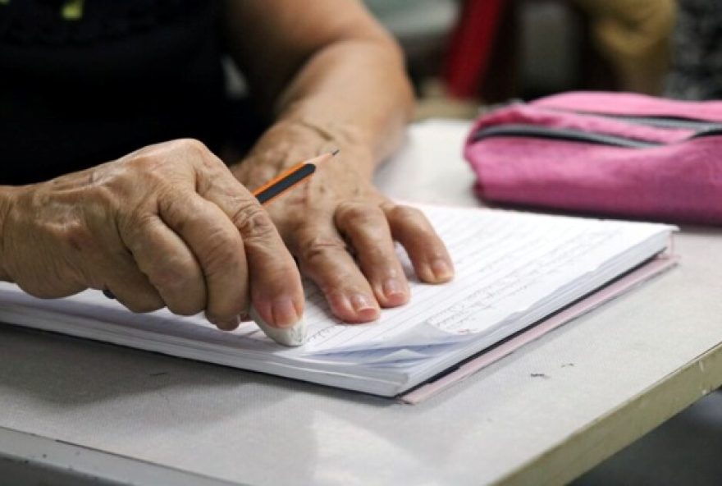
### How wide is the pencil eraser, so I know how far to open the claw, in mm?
19 millimetres

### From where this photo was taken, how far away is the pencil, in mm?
1068 millimetres

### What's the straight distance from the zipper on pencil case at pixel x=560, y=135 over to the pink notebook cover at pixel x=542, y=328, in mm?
294 millimetres

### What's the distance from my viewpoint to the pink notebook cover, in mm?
1012 millimetres

